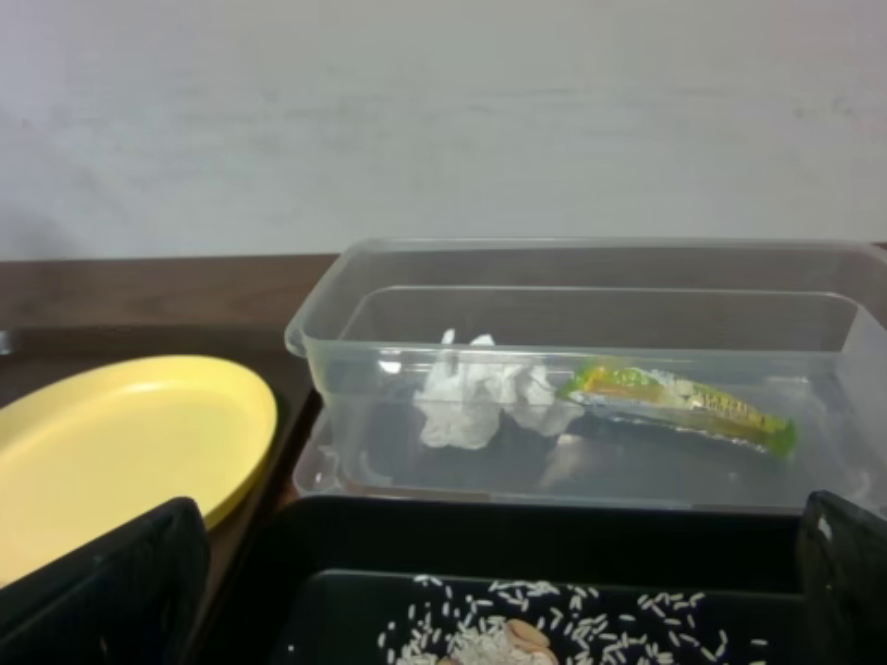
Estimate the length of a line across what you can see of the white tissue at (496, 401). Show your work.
Real size: about 8.0 cm
Opposite edges: (414, 397), (580, 406)
Size in pixels = sqrt((580 - 414)^2 + (406 - 397)^2) = 166 px
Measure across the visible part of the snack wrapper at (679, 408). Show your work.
Real size: about 2.5 cm
Opposite edges: (675, 427), (686, 378)
Size in pixels = sqrt((686 - 675)^2 + (427 - 378)^2) = 50 px
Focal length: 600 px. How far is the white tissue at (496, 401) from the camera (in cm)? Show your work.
Distance = focal length * real size / size in pixels = 600 * 8.0 / 166 = 28.9 cm
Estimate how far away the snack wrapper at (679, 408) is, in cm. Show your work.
Distance = focal length * real size / size in pixels = 600 * 2.5 / 50 = 30.0 cm
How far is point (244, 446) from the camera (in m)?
0.355
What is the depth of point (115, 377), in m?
0.402
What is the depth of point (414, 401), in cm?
29.5
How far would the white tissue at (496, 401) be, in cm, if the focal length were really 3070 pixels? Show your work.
Distance = focal length * real size / size in pixels = 3070 * 8.0 / 166 = 148.0 cm
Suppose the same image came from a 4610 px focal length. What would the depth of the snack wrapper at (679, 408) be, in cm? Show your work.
Distance = focal length * real size / size in pixels = 4610 * 2.5 / 50 = 230.5 cm
